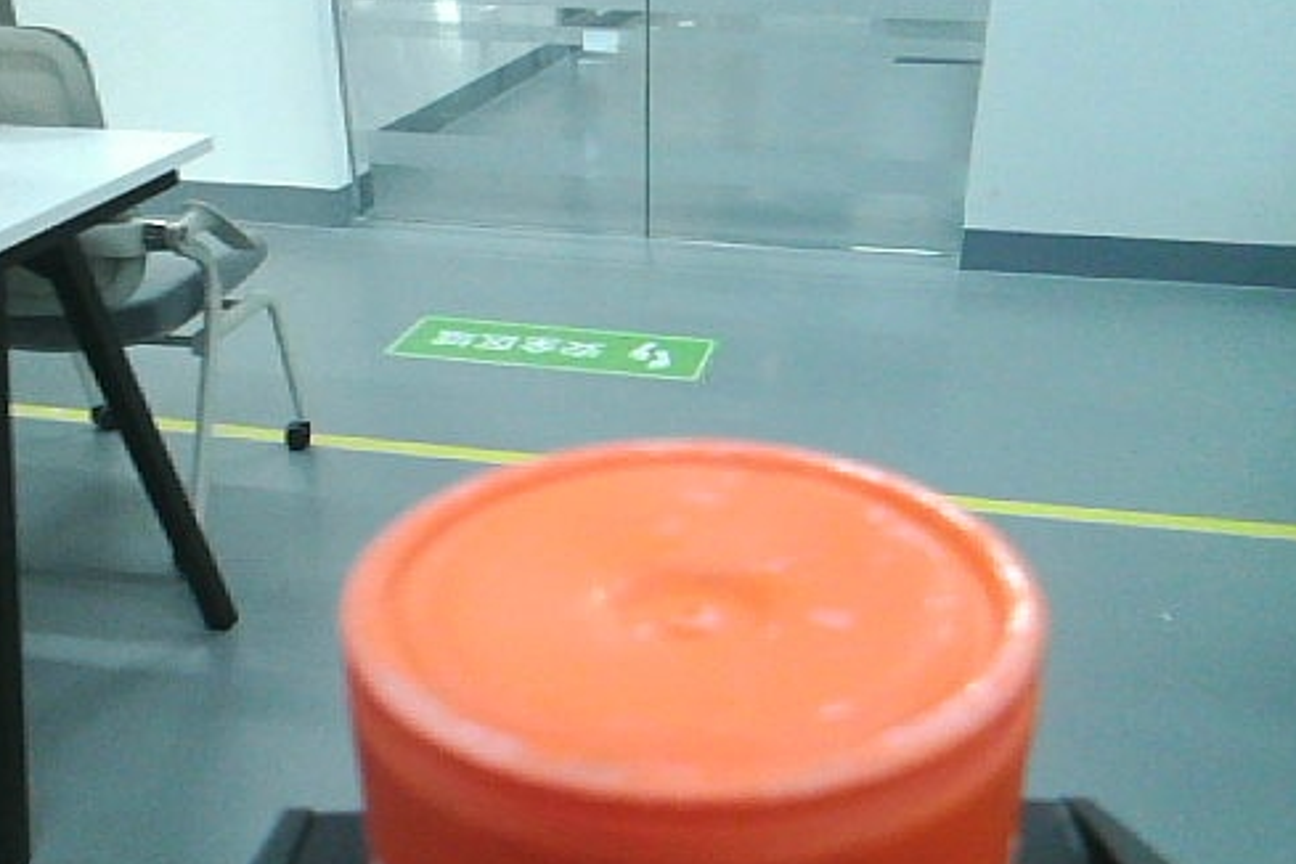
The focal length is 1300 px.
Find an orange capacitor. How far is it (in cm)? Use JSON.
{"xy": [693, 817], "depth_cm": 6.9}
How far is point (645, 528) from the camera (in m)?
0.09
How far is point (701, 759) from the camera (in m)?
0.07
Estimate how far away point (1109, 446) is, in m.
2.68
